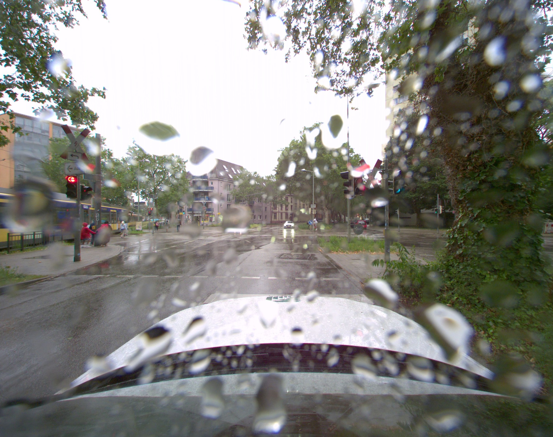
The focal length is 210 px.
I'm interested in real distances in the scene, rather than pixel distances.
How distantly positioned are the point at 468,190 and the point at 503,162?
4.00 m

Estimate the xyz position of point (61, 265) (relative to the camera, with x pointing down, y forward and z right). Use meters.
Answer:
(1.63, 7.07, -7.48)

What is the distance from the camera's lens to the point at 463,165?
1091 inches

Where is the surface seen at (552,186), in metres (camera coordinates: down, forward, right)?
(-3.19, 21.85, 28.72)

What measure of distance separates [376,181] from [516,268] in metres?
4.97

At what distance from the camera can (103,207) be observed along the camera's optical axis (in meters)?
8.13

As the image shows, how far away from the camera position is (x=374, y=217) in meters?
45.2

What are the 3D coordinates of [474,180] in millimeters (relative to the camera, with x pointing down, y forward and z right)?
(-4645, 26229, 24572)

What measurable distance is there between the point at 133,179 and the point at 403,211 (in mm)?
37657

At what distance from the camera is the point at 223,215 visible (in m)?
55.0

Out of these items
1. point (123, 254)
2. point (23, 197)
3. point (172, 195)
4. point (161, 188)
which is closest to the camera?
point (123, 254)

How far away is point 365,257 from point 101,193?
10.4 metres

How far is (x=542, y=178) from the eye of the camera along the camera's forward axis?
21.1 metres

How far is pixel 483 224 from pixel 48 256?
43431 millimetres

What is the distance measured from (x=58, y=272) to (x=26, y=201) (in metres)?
9.70

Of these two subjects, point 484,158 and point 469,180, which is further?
point 469,180

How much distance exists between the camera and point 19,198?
36.4 feet

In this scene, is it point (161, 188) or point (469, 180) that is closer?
point (469, 180)

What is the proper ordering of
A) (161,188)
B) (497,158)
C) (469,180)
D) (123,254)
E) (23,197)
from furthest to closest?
(161,188)
(469,180)
(497,158)
(23,197)
(123,254)

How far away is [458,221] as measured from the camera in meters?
38.3

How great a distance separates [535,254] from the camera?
932 centimetres

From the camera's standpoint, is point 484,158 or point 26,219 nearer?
point 26,219

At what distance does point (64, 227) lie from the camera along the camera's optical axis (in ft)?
47.3
